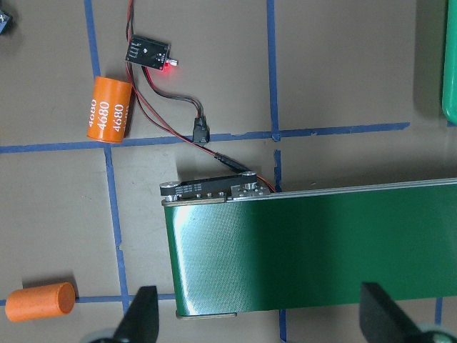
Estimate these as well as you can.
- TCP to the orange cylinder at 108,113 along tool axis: 27.3 cm
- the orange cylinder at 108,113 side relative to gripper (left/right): left
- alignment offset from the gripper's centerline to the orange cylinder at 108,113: left 16.9 cm and up 10.2 cm
